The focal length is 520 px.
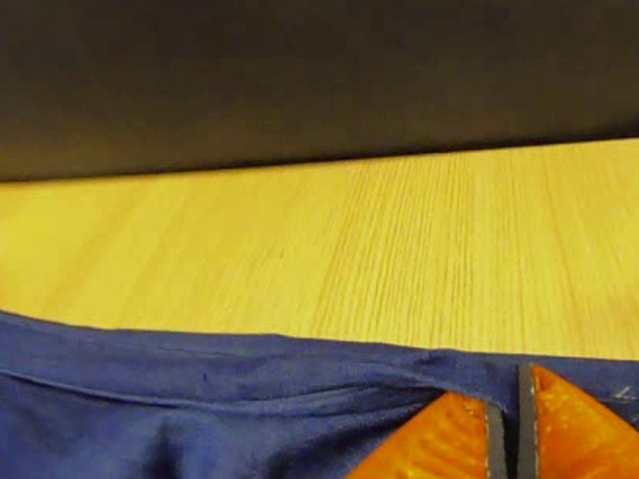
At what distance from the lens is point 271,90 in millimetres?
309

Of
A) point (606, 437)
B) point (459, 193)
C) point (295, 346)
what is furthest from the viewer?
point (459, 193)

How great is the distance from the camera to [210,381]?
206 mm

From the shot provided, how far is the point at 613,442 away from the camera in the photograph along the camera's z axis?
9.6cm

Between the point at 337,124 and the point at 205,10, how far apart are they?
121 millimetres

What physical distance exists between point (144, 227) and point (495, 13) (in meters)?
0.290

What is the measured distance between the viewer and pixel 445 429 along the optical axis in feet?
0.395

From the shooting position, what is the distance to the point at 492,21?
247 mm

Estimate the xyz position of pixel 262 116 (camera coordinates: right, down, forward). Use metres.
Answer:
(-0.041, -0.089, 0.328)

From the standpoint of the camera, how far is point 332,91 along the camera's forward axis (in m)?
0.303

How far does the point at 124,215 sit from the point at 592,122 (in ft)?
1.174

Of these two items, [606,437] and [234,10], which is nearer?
[606,437]

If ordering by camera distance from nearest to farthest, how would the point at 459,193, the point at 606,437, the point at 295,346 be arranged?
the point at 606,437, the point at 295,346, the point at 459,193

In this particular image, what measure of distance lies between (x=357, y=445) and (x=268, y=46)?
244 millimetres

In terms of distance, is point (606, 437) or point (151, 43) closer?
point (606, 437)

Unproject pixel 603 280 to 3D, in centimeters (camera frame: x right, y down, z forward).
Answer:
(13.7, 2.8, 21.9)

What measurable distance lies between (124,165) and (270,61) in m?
0.176

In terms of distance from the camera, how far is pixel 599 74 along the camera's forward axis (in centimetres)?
26.1

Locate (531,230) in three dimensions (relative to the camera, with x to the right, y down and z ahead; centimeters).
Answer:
(11.6, -0.4, 25.9)

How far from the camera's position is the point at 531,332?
0.701 feet

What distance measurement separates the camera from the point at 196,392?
20.4 cm

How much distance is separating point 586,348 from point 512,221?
0.333 ft
